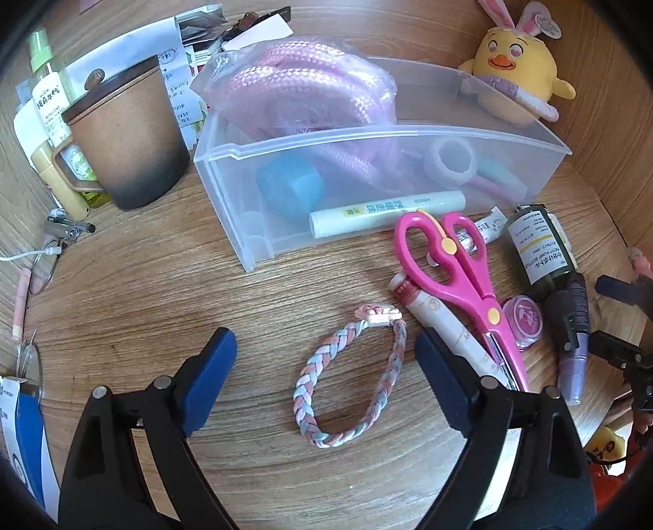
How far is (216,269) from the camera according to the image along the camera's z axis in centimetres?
14.0

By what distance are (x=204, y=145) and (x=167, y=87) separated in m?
0.182

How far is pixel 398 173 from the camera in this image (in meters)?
0.113

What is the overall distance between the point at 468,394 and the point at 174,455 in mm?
86

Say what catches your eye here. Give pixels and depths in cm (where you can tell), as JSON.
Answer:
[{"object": "green bottle", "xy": [539, 253], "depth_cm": 10.9}, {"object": "clear plastic bin", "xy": [253, 228]}, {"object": "spray bottle", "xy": [45, 90]}, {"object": "braided pastel bracelet", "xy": [351, 375]}, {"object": "white tube", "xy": [445, 326], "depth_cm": 10.9}, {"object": "lidded brown mug", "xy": [127, 143], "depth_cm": 11.9}]

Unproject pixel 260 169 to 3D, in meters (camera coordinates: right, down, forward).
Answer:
(-0.025, -0.035, 0.087)

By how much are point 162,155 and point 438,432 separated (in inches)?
10.00

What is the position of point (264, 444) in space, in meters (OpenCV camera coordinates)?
(-0.029, 0.083, 0.091)

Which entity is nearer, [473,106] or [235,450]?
[235,450]

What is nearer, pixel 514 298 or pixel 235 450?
pixel 235 450

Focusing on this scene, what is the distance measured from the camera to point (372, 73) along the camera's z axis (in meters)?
0.076

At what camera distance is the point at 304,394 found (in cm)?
10.2

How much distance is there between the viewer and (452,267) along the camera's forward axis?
0.118 metres

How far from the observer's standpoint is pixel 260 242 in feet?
0.418

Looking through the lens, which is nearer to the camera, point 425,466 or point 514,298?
point 425,466

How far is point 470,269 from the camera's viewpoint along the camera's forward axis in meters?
0.120

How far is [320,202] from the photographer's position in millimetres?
118

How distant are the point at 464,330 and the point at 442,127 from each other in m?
0.096
